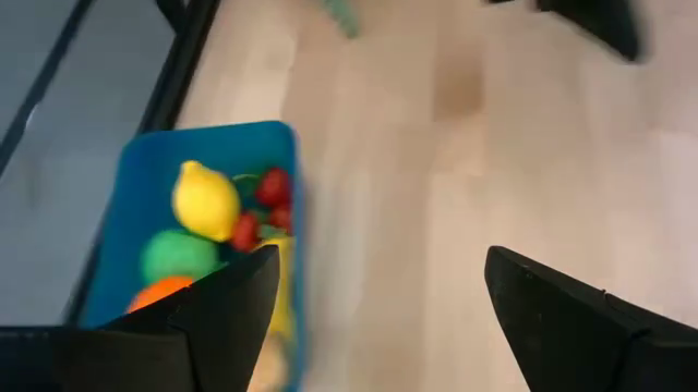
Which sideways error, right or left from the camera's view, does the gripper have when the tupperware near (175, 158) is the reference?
right
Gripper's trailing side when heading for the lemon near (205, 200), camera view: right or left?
right
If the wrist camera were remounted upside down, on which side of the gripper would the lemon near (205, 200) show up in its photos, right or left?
right
